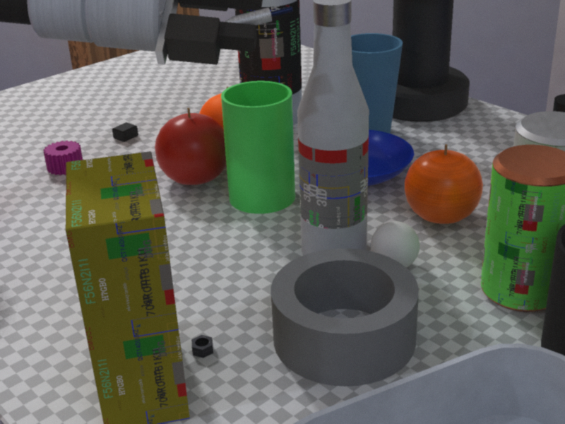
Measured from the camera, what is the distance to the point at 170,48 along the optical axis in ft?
1.983

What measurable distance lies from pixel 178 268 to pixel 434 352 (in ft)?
0.805

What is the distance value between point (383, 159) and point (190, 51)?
35.1 centimetres

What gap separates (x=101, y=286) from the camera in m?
0.504

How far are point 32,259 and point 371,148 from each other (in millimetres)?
383

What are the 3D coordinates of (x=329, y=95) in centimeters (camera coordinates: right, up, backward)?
(3.8, 9.4, -65.8)

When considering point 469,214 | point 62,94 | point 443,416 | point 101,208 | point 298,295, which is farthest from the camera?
point 62,94

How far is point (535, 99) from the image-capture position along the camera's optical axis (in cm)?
304.2

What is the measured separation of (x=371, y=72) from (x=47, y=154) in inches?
14.53

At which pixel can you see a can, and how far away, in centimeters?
(523,225), 62.1 centimeters

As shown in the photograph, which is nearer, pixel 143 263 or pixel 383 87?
pixel 143 263

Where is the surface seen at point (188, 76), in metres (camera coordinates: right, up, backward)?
(-0.134, 0.193, -1.168)

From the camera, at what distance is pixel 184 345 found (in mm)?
642

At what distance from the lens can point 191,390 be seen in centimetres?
59.7

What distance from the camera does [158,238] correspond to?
496mm

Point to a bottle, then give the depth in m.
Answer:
(332, 138), 0.668 m

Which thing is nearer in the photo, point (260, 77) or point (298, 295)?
point (298, 295)

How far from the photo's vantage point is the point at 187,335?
0.653 m

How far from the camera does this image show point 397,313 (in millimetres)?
589
